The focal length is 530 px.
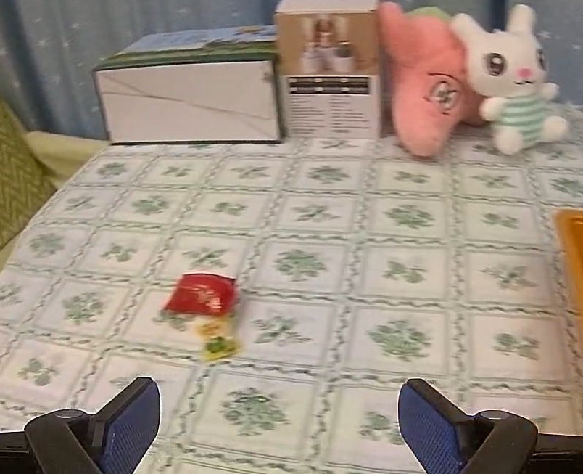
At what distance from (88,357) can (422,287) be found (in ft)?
1.008

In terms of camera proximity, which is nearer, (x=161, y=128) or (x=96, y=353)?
(x=96, y=353)

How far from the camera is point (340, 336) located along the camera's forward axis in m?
0.449

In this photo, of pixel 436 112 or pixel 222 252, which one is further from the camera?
pixel 436 112

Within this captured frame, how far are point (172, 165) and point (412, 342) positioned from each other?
0.429m

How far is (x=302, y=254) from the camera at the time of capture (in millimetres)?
543

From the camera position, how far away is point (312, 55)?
2.265 ft

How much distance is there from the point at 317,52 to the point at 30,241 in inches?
17.14

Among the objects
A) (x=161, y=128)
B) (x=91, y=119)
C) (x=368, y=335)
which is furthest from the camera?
(x=91, y=119)

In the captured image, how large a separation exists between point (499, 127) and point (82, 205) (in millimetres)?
545

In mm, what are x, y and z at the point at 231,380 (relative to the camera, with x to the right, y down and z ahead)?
(-47, 114, 419)

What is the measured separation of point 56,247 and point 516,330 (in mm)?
497

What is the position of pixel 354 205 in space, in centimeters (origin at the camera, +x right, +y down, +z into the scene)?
(7.1, -3.6, 60.3)

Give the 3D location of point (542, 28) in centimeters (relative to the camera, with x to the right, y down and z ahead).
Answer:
(40.3, -33.6, 76.0)

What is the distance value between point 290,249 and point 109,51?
0.959m

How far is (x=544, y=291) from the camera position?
1.526 feet

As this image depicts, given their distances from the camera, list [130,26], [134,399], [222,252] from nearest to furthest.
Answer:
[134,399] → [222,252] → [130,26]

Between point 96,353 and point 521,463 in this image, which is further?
point 96,353

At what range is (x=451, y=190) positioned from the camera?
24.09 inches

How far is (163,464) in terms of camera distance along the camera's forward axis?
35.8 cm

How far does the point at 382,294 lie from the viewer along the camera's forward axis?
0.487 m

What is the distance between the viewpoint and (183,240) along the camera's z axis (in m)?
0.581

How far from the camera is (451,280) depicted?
19.26 inches
